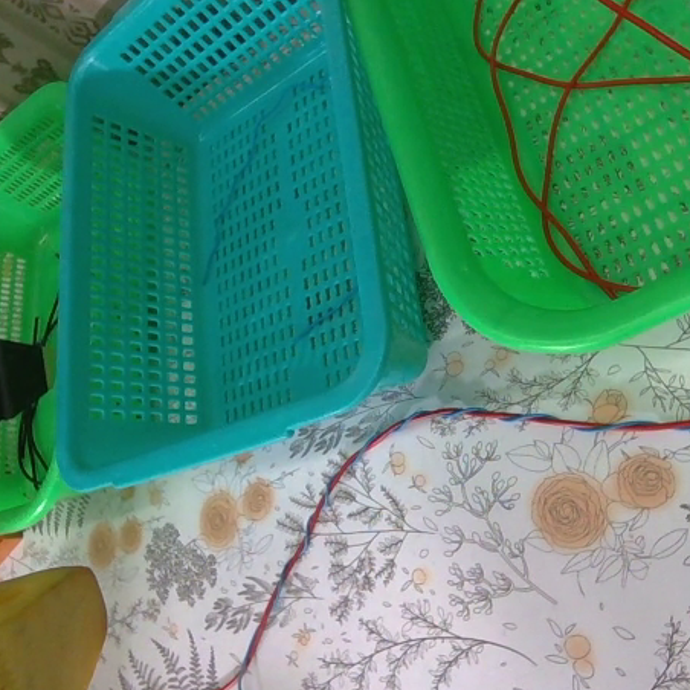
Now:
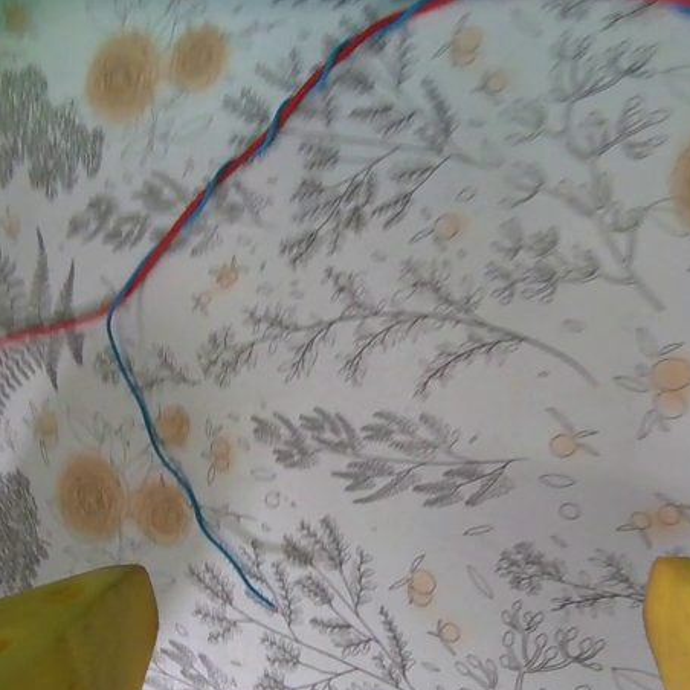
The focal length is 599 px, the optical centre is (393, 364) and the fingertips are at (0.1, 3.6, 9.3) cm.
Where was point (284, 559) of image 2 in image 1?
out of view
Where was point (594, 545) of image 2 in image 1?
out of view
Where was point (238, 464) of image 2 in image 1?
out of view
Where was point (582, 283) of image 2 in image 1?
[505, 596]
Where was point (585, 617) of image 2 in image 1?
out of view
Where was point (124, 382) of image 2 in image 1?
out of view
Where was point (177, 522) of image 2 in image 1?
out of view
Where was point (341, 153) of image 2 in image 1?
[348, 542]
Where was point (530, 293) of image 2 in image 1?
[478, 610]
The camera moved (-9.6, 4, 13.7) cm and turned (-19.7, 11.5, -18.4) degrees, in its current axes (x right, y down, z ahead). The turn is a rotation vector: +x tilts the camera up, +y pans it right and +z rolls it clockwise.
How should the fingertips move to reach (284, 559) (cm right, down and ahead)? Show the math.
Match in image 1: out of view, so can't triangulate
Depth by eye ≈ 24.2 cm
Right of the camera = (x − centre x) × depth / focal length = (284 − 393) × 24.2 / 599 = -4.4 cm
Down from the camera = (y − centre y) × depth / focal length = (559 − 364) × 24.2 / 599 = 7.9 cm
From the fingertips = (right, down, depth) − fingertips = (-4.4, 7.9, 24.2) − (0.1, 3.6, 9.3) = (-4.5, 4.3, 14.9) cm
Between the fingers? no
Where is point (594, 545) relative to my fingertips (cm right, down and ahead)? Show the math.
Match in image 1: out of view, so can't triangulate
Depth by eye ≈ 20.3 cm
Right of the camera = (x − centre x) × depth / focal length = (594 − 393) × 20.3 / 599 = 6.8 cm
Down from the camera = (y − centre y) × depth / focal length = (545 − 364) × 20.3 / 599 = 6.1 cm
From the fingertips = (right, down, depth) − fingertips = (6.8, 6.1, 20.3) − (0.1, 3.6, 9.3) = (6.7, 2.5, 11.0) cm
Between the fingers? no
